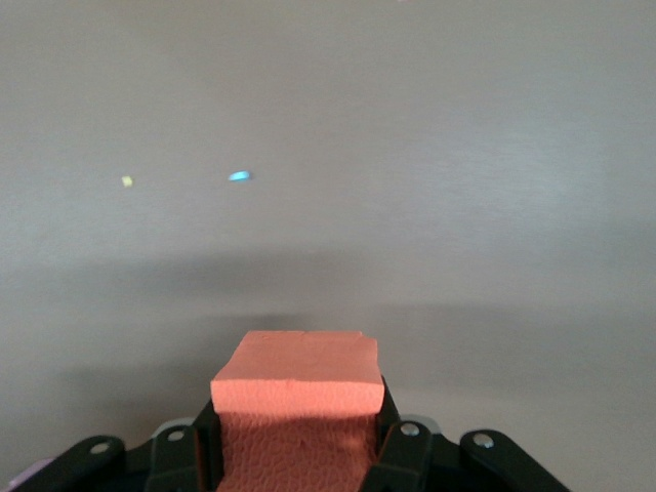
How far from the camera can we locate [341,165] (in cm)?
28.4

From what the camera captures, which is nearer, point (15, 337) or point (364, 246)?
point (364, 246)

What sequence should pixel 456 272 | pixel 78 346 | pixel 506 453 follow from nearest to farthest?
pixel 506 453 → pixel 456 272 → pixel 78 346

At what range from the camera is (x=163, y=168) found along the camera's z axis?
29.3 centimetres

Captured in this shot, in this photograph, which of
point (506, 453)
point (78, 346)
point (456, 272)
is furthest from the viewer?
point (78, 346)

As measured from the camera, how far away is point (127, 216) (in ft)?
0.974

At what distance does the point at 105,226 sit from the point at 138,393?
12.9 cm

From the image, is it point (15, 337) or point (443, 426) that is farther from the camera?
point (15, 337)

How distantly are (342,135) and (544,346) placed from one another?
0.207 metres

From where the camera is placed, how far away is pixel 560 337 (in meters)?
0.277

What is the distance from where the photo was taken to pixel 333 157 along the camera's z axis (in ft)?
0.933

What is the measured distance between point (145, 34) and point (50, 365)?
0.860ft

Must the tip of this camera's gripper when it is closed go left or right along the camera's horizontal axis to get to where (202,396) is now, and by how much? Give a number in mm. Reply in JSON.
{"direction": "left", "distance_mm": 85}

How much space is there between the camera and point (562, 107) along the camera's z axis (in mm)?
272

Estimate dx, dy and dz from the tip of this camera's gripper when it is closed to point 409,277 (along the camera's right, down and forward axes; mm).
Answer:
(67, -39, 120)

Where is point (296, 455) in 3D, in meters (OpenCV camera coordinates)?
(-0.010, 0.063, 0.120)

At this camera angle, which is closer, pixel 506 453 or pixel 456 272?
pixel 506 453

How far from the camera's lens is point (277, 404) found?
0.397 feet

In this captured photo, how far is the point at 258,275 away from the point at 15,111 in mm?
225

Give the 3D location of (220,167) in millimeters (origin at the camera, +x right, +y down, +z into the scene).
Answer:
(-80, -59, 290)

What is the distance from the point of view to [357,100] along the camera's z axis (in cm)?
28.2

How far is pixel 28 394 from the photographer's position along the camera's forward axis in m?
0.307

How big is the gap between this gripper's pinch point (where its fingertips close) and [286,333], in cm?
2.5

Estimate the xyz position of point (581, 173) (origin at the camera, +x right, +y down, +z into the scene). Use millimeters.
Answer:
(174, -51, 272)

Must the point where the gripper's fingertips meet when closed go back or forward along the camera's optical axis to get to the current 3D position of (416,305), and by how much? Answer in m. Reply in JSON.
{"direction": "forward", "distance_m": 0.120}

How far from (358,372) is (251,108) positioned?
22.3cm
